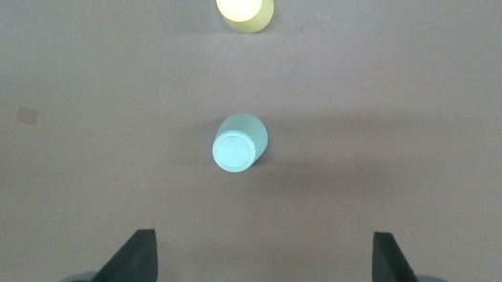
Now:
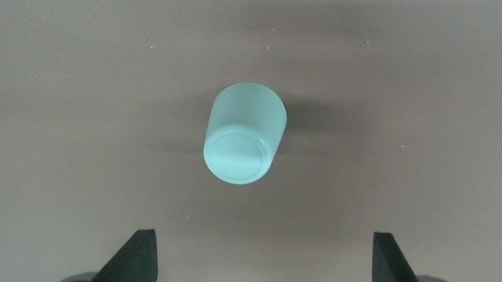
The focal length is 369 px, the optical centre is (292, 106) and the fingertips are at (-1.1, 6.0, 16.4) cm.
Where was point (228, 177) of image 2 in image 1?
[228, 166]
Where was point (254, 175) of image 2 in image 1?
[245, 164]
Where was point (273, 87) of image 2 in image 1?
[260, 117]
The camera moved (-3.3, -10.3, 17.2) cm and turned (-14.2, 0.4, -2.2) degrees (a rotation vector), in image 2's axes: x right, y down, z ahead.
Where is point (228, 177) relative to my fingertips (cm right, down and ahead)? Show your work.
Match in image 1: (228, 166)
Lens distortion: small
Corrected for the turn = (228, 166) rotated by (14.2, -0.4, 2.2) degrees = (225, 71)
Parallax in y = 71 − 177 = -106 px
Pixels from centre = 71 − 106 = -35 px
Depth = (focal length × move down − pixels from centre × move ahead) / parallax = (369 × (-10.3) − (-35) × 17.2) / (-106) = (-3800.7 − (-602)) / (-106) = -3198.7 / (-106) = 30.2 cm
Right of the camera = (x − centre x) × depth / focal length = (228 − 292) × 30.2 / 369 = -5.2 cm
Down from the camera = (y − centre y) × depth / focal length = (177 − 106) × 30.2 / 369 = 5.8 cm
From the fingertips = (right, down, depth) − fingertips = (-5.2, 5.8, 30.2) − (-1.1, 6.0, 16.4) = (-4.1, -0.2, 13.8) cm
Between the fingers? no
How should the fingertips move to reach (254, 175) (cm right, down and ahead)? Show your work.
Match in image 1: (245, 164)
Lens distortion: small
Corrected for the turn = (245, 164) rotated by (14.2, -0.4, 2.2) degrees = (242, 70)
Parallax in y = 70 − 175 = -105 px
Pixels from centre = 70 − 106 = -36 px
Depth = (focal length × move down − pixels from centre × move ahead) / parallax = (369 × (-10.3) − (-36) × 17.2) / (-105) = (-3800.7 − (-619.2)) / (-105) = -3181.5 / (-105) = 30.3 cm
Right of the camera = (x − centre x) × depth / focal length = (254 − 292) × 30.3 / 369 = -3.1 cm
Down from the camera = (y − centre y) × depth / focal length = (175 − 106) × 30.3 / 369 = 5.7 cm
From the fingertips = (right, down, depth) − fingertips = (-3.1, 5.7, 30.3) − (-1.1, 6.0, 16.4) = (-2.0, -0.3, 13.9) cm
Between the fingers? no
